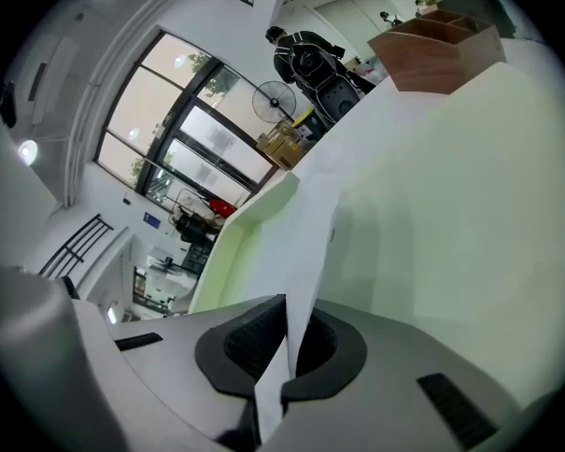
Range to the spot at x=313, y=127? Measure in cm.

201

which one is more distant the spot at x=387, y=176 or the spot at x=218, y=108

spot at x=218, y=108

Give me the range from the camera to the spot at x=399, y=135. Measure in cm.

13

What distance separates the spot at x=210, y=227 from the camera? Measure in cm.

245

Does the spot at x=162, y=163 or the spot at x=375, y=118 sit farther from the camera?

spot at x=162, y=163

